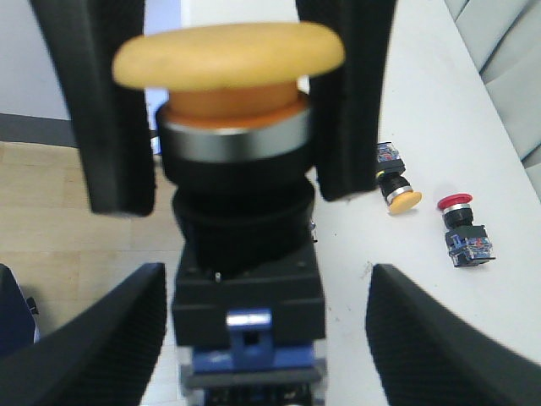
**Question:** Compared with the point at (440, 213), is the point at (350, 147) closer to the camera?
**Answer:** yes

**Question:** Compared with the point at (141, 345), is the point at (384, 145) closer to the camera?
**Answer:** no

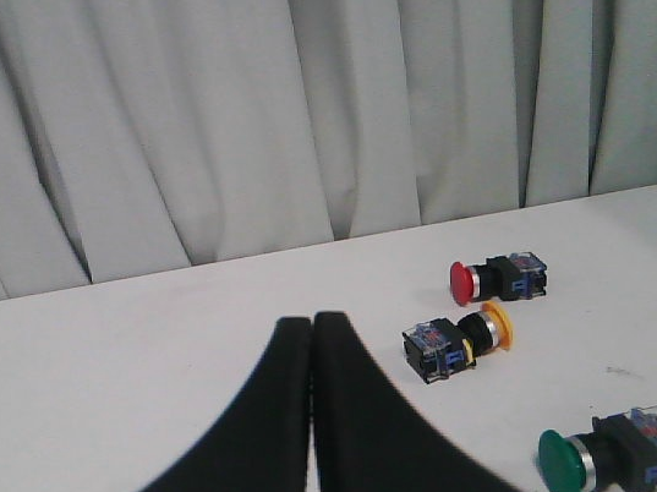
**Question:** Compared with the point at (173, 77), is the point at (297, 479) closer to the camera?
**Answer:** yes

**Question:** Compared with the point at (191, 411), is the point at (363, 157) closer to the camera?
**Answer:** no

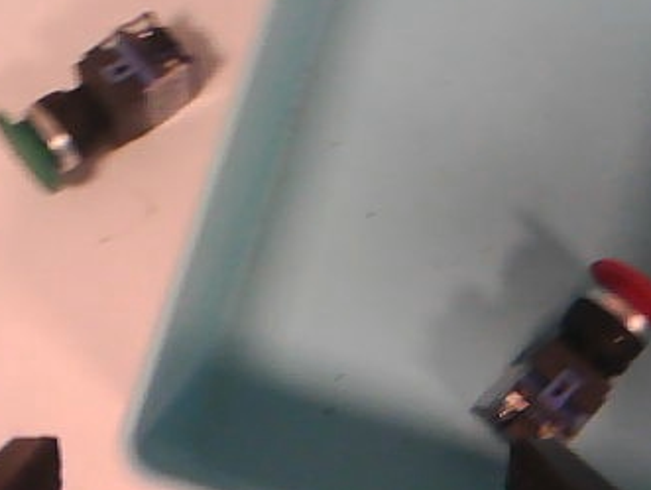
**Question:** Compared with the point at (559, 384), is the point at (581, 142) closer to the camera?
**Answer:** no

